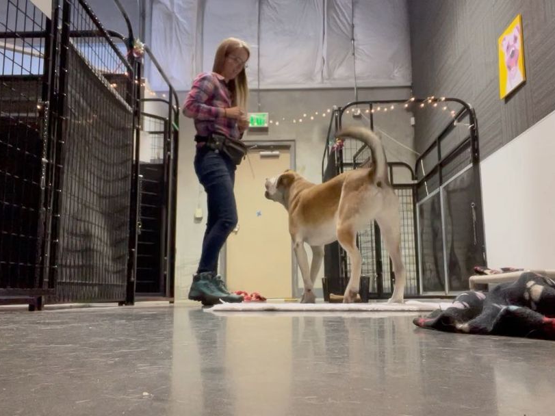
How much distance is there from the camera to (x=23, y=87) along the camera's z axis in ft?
8.54

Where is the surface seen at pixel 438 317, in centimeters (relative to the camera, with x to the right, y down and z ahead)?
(41, 28, 126)

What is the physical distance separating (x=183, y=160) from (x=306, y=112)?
6.32ft

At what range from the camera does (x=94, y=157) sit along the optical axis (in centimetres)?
308

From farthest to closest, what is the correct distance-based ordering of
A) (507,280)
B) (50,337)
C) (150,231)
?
(150,231), (507,280), (50,337)

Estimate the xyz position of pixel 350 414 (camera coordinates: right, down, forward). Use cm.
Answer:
(6, 18, 42)

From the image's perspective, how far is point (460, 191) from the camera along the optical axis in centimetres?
420

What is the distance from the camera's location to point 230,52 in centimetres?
289

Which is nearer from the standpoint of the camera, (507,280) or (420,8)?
(507,280)

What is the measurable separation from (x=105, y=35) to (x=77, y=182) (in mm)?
1077

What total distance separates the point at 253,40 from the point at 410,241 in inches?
147

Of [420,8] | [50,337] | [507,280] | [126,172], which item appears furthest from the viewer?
[420,8]

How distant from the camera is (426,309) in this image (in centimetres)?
223

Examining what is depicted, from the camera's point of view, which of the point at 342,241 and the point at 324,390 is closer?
the point at 324,390

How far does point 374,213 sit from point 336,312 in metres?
1.01

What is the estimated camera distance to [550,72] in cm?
292

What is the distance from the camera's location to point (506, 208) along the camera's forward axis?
3373mm

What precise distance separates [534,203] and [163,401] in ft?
10.0

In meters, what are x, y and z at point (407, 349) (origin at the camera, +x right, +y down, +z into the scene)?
(0.23, 0.25, 0.87)

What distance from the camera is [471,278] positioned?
9.41 ft

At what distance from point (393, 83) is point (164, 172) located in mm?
4036

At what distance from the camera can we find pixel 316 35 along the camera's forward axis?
7.07 m

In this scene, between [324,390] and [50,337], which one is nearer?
[324,390]
